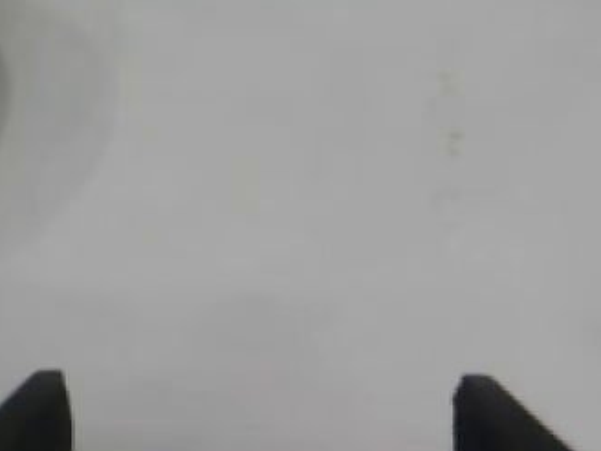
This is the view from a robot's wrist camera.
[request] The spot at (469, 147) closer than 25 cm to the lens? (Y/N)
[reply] N.
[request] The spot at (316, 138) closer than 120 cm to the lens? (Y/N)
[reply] Y.
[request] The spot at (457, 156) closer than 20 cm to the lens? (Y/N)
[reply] N.
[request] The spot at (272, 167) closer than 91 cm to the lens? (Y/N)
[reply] Y.
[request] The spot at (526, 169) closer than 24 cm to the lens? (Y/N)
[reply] N.
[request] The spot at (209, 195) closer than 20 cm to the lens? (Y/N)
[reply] N.
